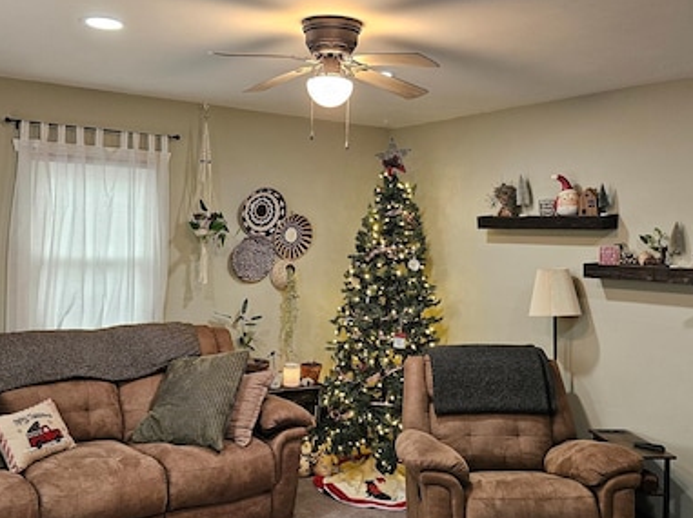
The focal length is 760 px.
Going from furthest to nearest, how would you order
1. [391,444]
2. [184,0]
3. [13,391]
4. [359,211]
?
[359,211], [391,444], [13,391], [184,0]

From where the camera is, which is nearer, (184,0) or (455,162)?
(184,0)

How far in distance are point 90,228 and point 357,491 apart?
2429mm

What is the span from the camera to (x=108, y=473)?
3.82 meters

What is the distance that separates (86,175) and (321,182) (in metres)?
1.83

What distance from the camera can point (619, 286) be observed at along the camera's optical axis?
4.46m

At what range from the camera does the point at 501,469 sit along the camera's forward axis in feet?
13.6

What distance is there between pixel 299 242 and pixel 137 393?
1802 mm

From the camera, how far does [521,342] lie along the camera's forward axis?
5109 mm

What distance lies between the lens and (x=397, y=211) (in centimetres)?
545

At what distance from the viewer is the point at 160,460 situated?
4.07 metres

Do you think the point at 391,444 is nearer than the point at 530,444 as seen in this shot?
No

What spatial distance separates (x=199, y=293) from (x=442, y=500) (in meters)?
2.52

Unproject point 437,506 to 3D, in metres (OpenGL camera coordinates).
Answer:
(0.42, -1.15, -3.56)

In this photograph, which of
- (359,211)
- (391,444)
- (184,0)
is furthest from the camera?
(359,211)

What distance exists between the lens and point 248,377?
15.1ft

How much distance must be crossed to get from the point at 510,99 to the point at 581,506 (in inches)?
98.9

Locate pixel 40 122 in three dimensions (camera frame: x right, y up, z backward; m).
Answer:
(-1.88, 0.84, -4.68)

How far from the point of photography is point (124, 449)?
4123mm

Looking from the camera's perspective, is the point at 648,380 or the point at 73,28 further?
the point at 648,380

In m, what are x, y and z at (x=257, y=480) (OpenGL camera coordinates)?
(-0.50, -1.24, -4.26)

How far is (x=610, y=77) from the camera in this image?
4.11m

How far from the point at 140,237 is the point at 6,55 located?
1489 mm
